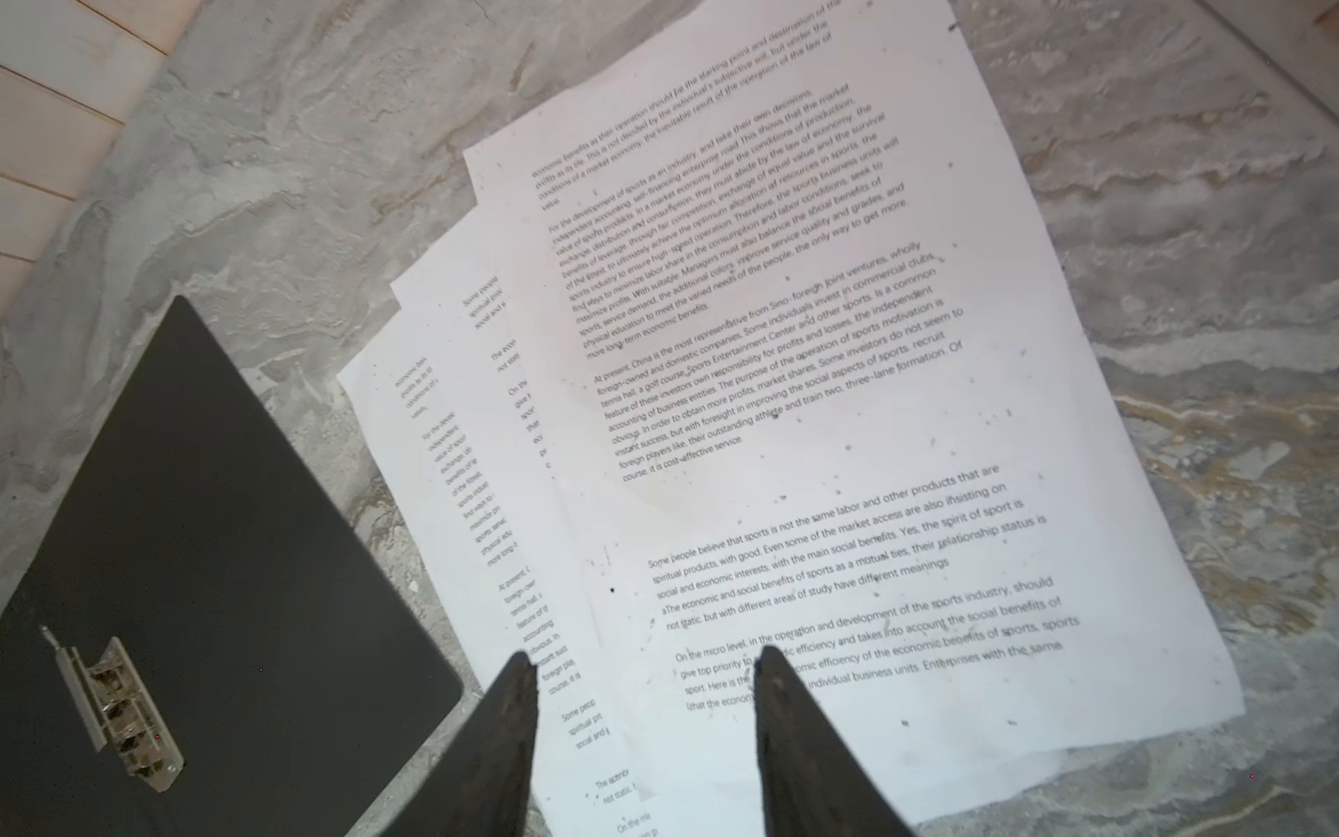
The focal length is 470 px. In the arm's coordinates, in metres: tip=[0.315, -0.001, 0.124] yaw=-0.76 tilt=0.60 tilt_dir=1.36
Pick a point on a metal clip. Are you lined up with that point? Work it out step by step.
Metal clip: at (109, 692)
Where the gripper would land if it went straight down: (721, 545)
Error right in the image ≈ -0.417 m
Error up in the image ≈ -0.123 m
Image right, in the arm's axes = (cos(yaw), sin(yaw)) = (cos(-0.76), sin(-0.76)) = (0.725, -0.689)
Image up, in the arm's axes = (-sin(yaw), cos(yaw)) = (0.689, 0.725)
Move = error right × image right + error up × image up = -0.417 × (0.725, -0.689) + (-0.123) × (0.689, 0.725) = (-0.387, 0.198) m
Target = tip + move = (0.315, -0.001) + (-0.387, 0.198) = (-0.072, 0.197) m
Length of the move = √((-0.387)² + 0.198²) = 0.435 m
Lined up (within 0.02 m)? 0.435 ≥ 0.02, so no
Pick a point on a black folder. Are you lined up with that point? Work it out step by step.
Black folder: at (202, 556)
Where the gripper would land if it went straight down: (721, 545)
Error right in the image ≈ -0.327 m
Error up in the image ≈ -0.029 m
Image right, in the arm's axes = (cos(yaw), sin(yaw)) = (cos(-0.76), sin(-0.76)) = (0.725, -0.689)
Image up, in the arm's axes = (-sin(yaw), cos(yaw)) = (0.689, 0.725)
Move = error right × image right + error up × image up = -0.327 × (0.725, -0.689) + (-0.029) × (0.689, 0.725) = (-0.257, 0.204) m
Target = tip + move = (0.315, -0.001) + (-0.257, 0.204) = (0.058, 0.203) m
Length of the move = √((-0.257)² + 0.204²) = 0.328 m
Lined up (within 0.02 m)? 0.328 ≥ 0.02, so no
